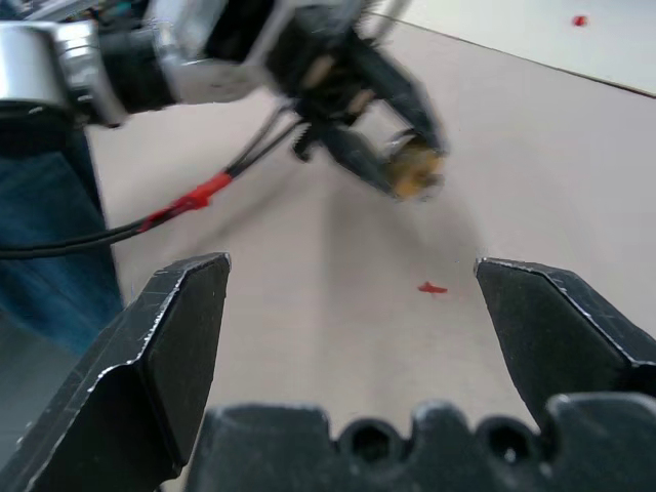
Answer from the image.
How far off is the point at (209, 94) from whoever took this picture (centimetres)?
Roughly 27.3 cm.
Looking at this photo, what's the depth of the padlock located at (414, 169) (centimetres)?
I'd say 18.2 cm.
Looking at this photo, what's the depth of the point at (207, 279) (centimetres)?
Depth: 8.6 cm.
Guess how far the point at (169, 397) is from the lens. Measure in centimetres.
The depth is 6.3 cm.
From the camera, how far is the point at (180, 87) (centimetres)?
Maybe 26.6 cm.
